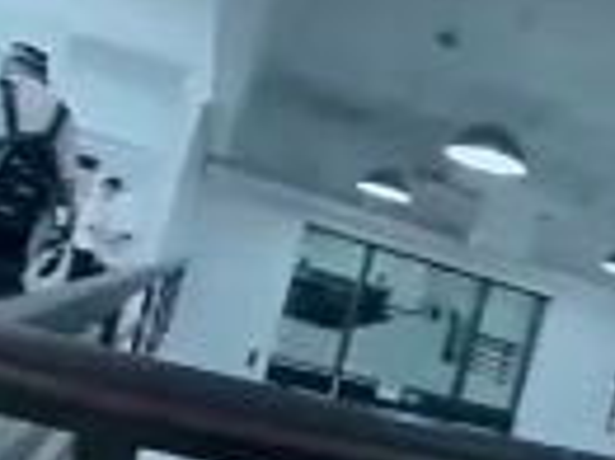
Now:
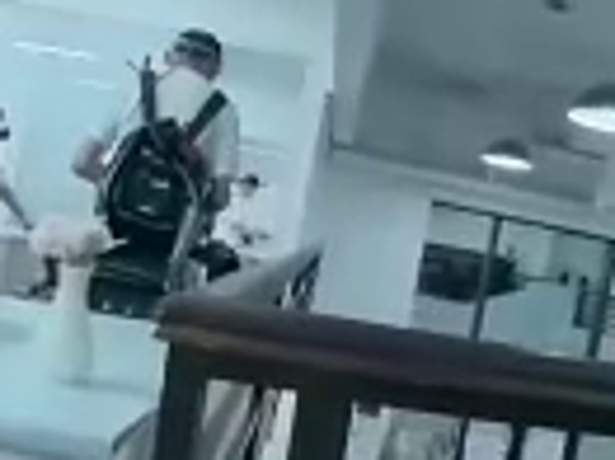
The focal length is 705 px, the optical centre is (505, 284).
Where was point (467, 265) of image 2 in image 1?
[337, 291]
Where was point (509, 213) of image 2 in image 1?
[383, 243]
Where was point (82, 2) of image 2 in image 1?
out of view
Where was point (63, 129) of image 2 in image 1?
out of view
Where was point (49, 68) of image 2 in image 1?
out of view
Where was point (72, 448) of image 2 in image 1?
out of view
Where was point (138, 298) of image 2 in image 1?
out of view
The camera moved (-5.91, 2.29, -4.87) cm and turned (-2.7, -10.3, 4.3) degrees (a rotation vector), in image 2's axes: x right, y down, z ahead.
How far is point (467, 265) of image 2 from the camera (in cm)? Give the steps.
In image 1: (337, 291)
Lens distortion: small
With the camera's turn undone = (337, 291) rotated by (2.7, 10.3, -4.3) degrees = (466, 266)
Parallax in x = 466 - 467 = -1 px, too small to triangulate
Depth by eye ≈ 742.2 cm
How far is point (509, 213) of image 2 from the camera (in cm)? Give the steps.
In image 1: (383, 243)
Lens distortion: small
With the camera's turn undone = (383, 243) rotated by (2.7, 10.3, -4.3) degrees = (507, 215)
Parallax in x = 507 - 509 = -2 px, too small to triangulate
Depth by eye ≈ 746.7 cm
